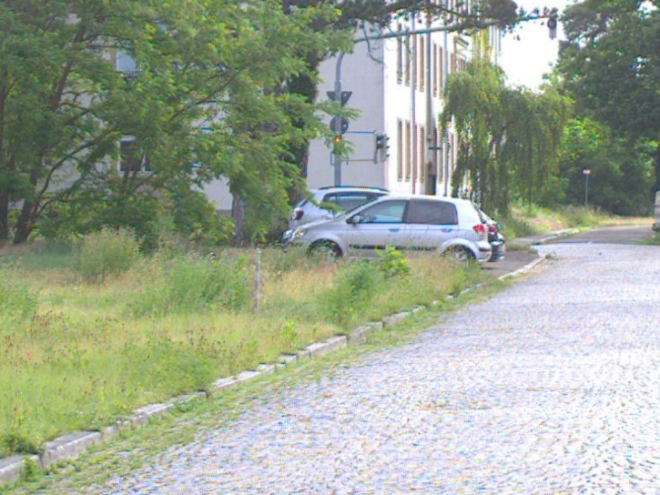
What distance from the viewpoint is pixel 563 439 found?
752 inches

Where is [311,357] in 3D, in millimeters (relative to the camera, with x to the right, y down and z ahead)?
(-172, 1006, 28837)

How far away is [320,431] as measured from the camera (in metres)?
20.3

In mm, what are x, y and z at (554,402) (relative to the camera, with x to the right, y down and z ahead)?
(1662, 1136, 22996)

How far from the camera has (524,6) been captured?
74905 millimetres

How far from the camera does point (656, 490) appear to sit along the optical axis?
49.9 ft

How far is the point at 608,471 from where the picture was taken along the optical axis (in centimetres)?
1630

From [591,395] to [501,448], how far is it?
14.2ft

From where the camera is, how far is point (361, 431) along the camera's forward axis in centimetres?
2020

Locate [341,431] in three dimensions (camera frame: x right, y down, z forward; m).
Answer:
(0.08, 1.19, 20.25)

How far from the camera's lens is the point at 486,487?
52.0 feet

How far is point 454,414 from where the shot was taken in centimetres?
2103

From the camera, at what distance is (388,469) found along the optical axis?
1706 cm

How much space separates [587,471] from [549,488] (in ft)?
1.92
